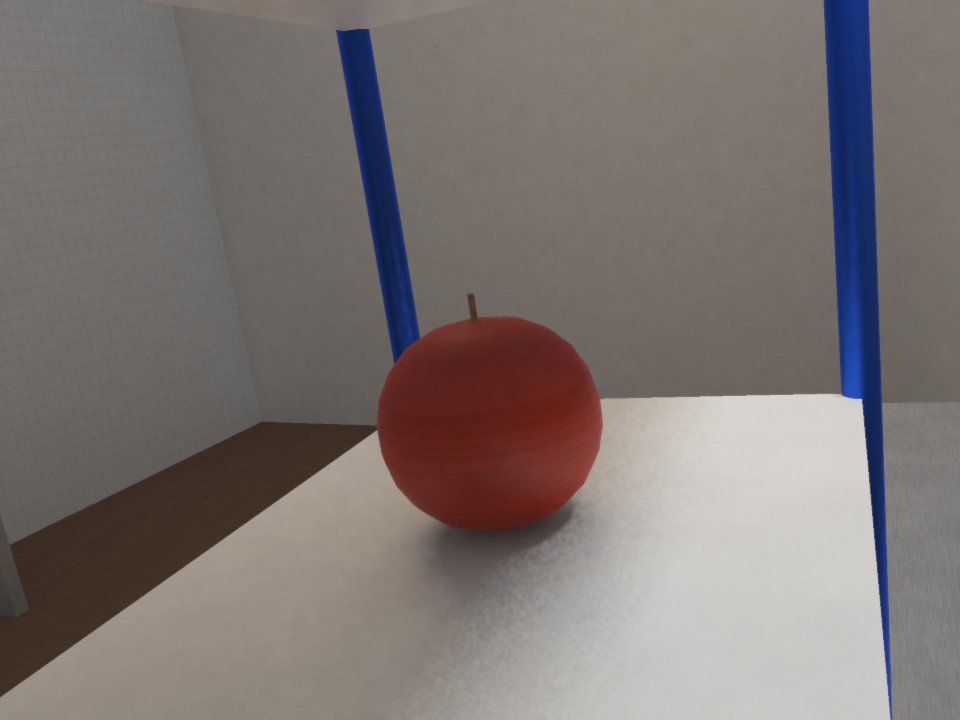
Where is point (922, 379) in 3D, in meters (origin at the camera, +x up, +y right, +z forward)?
(-0.068, 1.546, 2.911)

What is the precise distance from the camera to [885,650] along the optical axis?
1.386 ft

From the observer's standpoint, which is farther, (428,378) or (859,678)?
(428,378)

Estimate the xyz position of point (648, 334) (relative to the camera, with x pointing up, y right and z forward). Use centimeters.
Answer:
(10.2, 67.5, 333.9)

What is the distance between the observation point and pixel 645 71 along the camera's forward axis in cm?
306.4

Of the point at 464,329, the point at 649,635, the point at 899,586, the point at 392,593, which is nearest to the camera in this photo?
the point at 649,635

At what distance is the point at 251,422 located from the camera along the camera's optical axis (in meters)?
4.445

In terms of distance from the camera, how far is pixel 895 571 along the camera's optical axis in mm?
658

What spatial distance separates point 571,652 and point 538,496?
6.4 cm

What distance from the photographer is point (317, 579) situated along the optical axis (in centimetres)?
29.3

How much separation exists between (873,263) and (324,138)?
3.679 metres

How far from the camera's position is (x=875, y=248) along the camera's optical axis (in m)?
0.376

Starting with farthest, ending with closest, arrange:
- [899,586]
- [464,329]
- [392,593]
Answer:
[899,586], [464,329], [392,593]

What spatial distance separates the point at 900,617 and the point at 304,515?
1.527 feet

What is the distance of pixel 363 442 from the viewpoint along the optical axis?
1.433 feet

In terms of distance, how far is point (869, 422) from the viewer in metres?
0.393

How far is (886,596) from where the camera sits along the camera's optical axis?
417 mm

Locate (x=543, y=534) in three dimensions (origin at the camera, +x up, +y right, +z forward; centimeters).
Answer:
(-6.3, 2.3, 30.2)

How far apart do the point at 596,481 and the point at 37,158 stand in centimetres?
369.6

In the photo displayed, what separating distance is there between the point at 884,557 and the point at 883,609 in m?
0.028

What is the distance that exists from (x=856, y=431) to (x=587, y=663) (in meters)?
0.192

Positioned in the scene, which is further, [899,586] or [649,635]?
[899,586]
